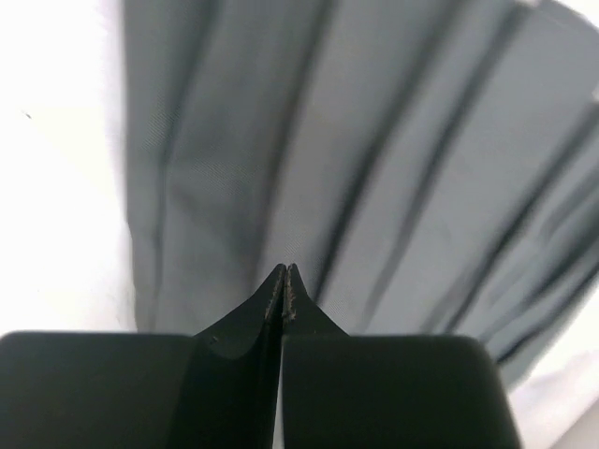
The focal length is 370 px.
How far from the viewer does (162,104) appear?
0.509ft

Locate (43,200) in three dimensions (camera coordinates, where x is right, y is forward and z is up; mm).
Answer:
(-111, 157, 12)

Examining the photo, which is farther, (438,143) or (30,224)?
(438,143)

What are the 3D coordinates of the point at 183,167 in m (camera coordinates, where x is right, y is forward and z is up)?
(-0.053, 0.168, 0.027)

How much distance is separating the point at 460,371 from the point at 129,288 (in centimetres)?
19.3

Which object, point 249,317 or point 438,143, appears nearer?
point 249,317

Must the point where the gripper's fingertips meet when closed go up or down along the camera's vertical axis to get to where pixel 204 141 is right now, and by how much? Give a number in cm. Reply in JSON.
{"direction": "up", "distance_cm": 5.6}

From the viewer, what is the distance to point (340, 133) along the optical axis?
19.7cm

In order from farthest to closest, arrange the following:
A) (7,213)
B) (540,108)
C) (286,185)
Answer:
(540,108), (286,185), (7,213)

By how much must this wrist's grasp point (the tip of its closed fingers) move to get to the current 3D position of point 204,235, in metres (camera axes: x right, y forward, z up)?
(-0.043, 0.040, 0.013)

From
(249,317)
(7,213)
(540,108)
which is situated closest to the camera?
(249,317)

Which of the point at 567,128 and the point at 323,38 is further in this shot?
the point at 567,128

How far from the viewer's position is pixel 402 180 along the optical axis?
22.5cm

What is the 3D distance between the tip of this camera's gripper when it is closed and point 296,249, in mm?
72

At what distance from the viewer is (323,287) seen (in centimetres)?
24.6

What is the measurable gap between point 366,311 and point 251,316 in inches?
7.72

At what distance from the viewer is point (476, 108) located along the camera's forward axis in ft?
0.728

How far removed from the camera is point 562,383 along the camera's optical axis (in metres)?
0.572

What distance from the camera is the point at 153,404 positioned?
30mm

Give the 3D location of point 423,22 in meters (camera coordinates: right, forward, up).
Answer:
(0.063, 0.185, 0.104)

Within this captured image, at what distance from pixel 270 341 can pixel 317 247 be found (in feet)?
0.508

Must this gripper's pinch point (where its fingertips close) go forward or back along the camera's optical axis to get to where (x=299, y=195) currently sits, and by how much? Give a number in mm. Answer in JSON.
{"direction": "forward", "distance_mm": 56}

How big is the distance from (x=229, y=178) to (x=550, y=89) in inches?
8.30

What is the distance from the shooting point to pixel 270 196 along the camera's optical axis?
197 mm

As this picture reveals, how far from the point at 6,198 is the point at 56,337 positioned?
0.155m

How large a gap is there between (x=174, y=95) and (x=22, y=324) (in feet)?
0.444

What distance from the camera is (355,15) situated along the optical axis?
0.168m
